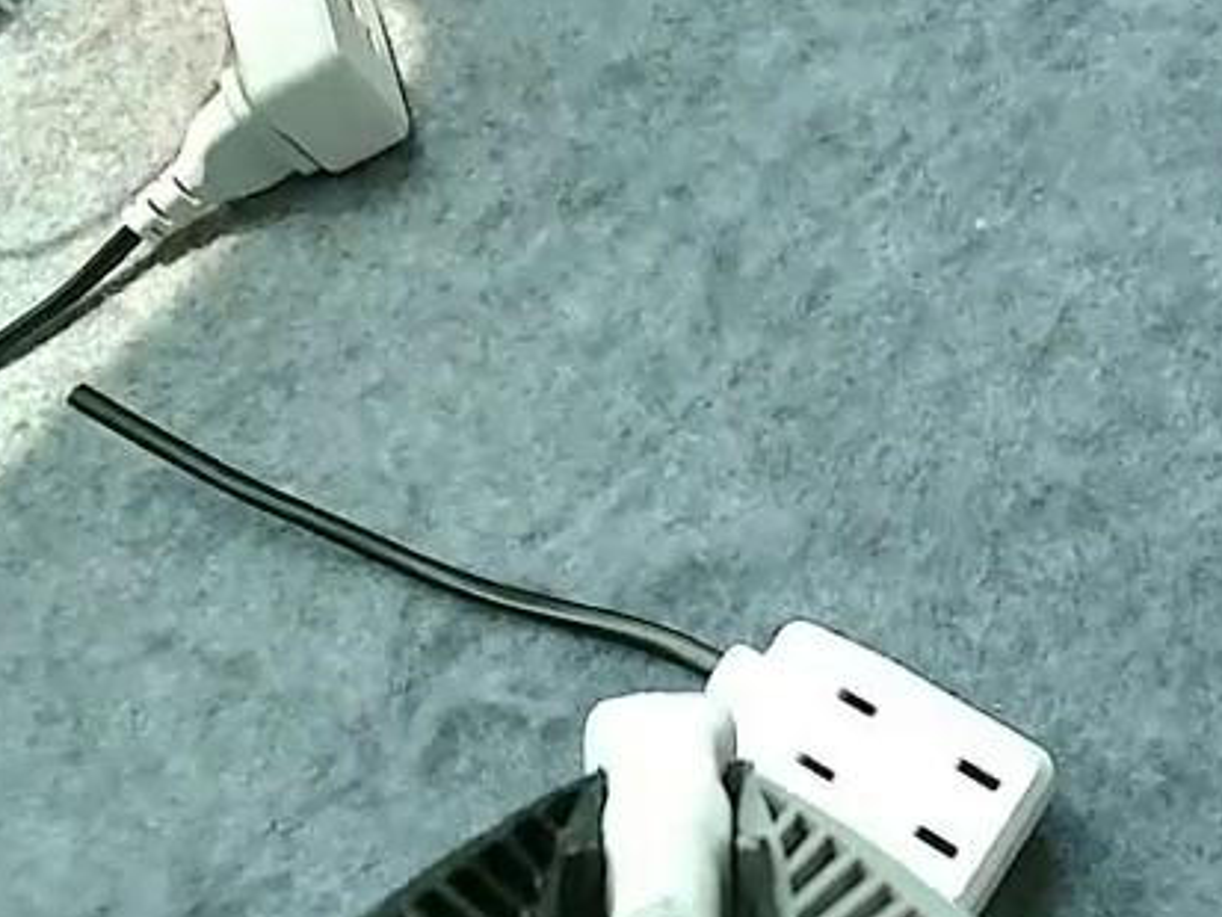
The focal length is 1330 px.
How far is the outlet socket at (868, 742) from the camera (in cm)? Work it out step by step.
Physical size ≈ 5.6 cm
Endpoints: (729, 654), (1024, 841)
Size in pixels = √((1024 - 729)² + (841 - 654)²) = 349 px
Depth = focal length × physical size / size in pixels = 1330 × 5.6 / 349 = 21.3 cm
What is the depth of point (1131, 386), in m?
0.239
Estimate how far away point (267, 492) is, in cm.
25.6
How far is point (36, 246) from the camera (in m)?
0.285
